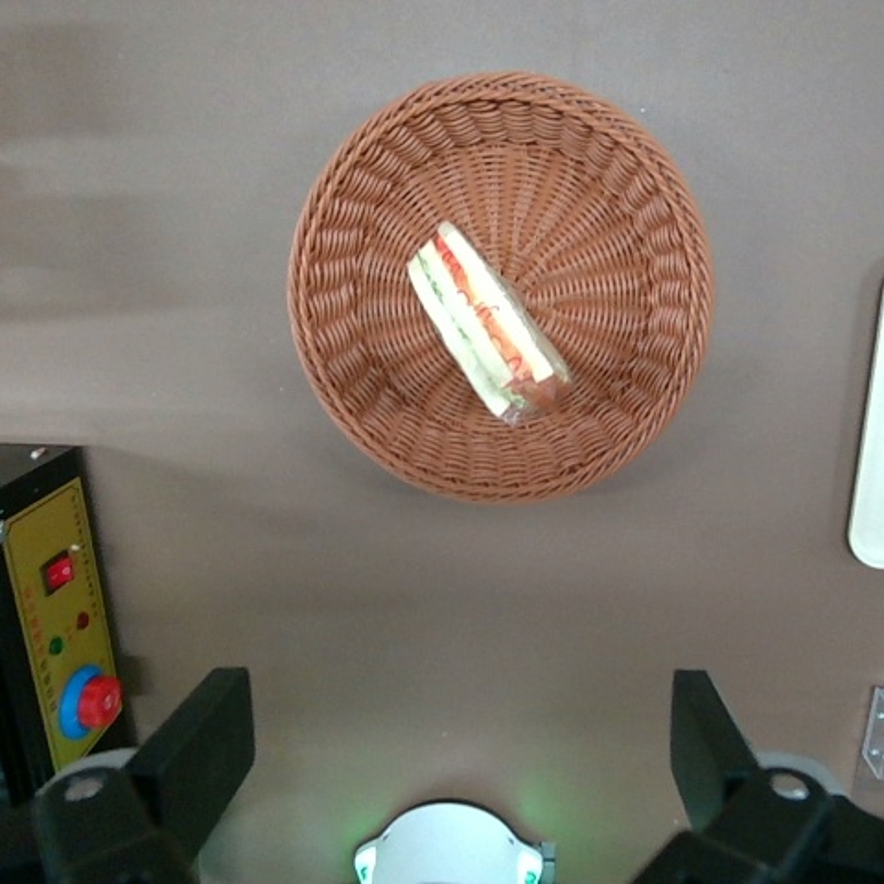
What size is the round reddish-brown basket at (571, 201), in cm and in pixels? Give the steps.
Real size ~ 29.1 cm
Opposite edges: (501, 74), (501, 501)
Apparent size = 501 - 74 = 427 px
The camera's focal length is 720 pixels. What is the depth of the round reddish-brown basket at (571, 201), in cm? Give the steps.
Depth = focal length * real size / apparent size = 720 * 29.1 / 427 = 49.1 cm
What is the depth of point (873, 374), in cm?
55.9
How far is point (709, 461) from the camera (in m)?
0.59
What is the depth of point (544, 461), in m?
0.55
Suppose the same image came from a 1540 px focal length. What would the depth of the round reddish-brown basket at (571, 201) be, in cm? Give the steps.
Depth = focal length * real size / apparent size = 1540 * 29.1 / 427 = 105.0 cm
